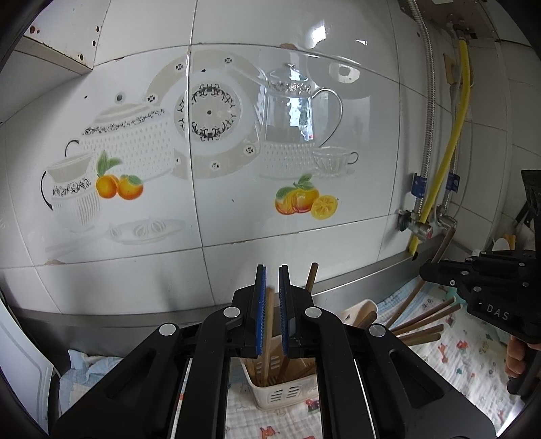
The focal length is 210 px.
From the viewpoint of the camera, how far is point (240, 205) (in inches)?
9.97

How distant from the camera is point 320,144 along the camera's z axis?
25.6 centimetres

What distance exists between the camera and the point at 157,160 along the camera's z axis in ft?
0.65

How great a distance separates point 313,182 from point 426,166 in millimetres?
230

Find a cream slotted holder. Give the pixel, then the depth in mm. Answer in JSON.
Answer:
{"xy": [287, 395], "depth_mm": 198}

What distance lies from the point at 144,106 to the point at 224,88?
9.1cm

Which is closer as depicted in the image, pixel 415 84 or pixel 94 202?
pixel 94 202

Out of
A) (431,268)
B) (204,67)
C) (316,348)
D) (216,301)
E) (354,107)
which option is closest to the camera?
(316,348)

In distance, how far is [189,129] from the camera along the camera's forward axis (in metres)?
0.20

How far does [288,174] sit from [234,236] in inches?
4.13

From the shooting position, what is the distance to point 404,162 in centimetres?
32.3

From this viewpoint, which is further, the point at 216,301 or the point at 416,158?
the point at 416,158

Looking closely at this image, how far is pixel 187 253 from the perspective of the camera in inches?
9.94

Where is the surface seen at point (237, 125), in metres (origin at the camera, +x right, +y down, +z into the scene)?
(-0.039, -0.104, 0.215)

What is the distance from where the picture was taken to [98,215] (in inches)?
7.50

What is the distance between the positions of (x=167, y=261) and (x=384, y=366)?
267mm

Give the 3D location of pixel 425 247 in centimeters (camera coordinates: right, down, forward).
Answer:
(40.6, 7.6, 44.3)

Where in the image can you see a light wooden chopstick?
[269,324]

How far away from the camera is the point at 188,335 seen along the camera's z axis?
0.220ft
